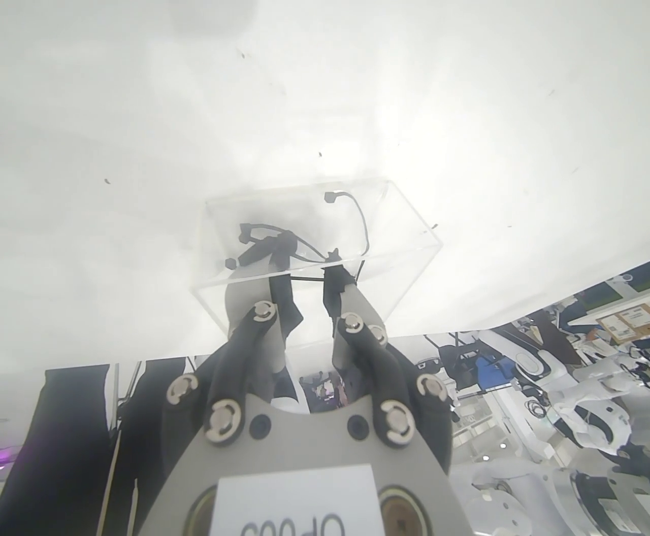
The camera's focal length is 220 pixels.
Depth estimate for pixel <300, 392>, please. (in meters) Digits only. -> 0.590
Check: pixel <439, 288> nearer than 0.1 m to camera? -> no
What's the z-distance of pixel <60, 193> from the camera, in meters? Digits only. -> 0.081
